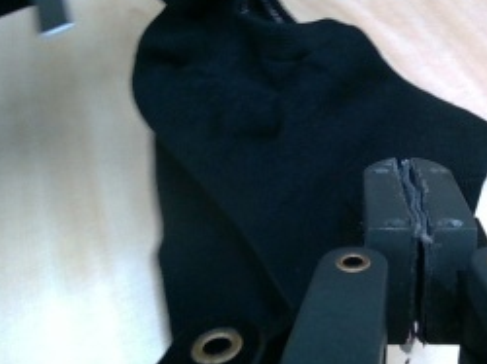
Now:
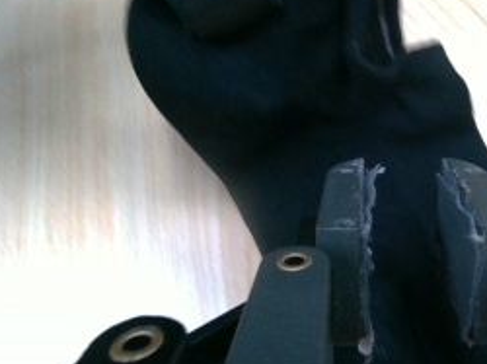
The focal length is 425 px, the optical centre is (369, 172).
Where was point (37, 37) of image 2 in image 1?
[28, 82]
